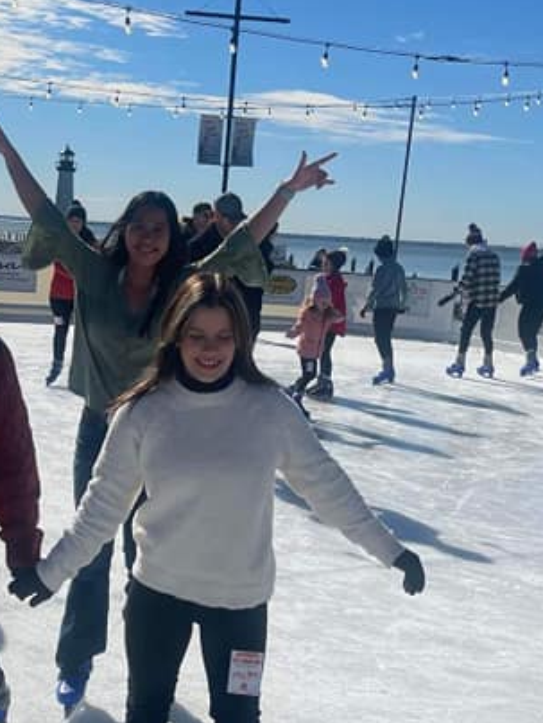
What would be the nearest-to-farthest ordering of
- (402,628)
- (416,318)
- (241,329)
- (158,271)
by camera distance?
(241,329) < (158,271) < (402,628) < (416,318)

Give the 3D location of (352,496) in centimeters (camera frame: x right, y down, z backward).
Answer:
(18, 30, -254)

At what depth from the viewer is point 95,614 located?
346 cm

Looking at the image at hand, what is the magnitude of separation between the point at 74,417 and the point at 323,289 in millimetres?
2555

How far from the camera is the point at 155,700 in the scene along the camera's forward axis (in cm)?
248

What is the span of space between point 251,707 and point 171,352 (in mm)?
805

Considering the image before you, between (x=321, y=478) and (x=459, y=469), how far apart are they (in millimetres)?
5789

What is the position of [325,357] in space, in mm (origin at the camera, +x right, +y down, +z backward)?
(507, -18, -11223)

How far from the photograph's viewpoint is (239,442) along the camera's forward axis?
2429 millimetres

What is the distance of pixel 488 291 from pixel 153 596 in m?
12.0

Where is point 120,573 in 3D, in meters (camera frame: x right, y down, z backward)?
(-0.68, 0.96, -5.04)

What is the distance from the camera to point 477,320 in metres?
14.5

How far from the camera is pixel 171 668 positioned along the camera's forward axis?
2492 mm

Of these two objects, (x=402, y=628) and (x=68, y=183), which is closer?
(x=402, y=628)

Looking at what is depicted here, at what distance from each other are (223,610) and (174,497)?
0.89 feet

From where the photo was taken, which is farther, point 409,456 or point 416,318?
point 416,318

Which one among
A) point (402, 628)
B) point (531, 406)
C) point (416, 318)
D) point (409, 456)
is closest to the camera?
point (402, 628)

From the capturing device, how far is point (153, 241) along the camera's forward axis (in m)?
3.35

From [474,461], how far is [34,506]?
6.23 meters

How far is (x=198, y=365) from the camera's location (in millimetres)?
2418

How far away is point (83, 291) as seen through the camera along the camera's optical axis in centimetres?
346

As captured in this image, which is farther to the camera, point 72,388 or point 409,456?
point 409,456

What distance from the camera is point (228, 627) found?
2432mm
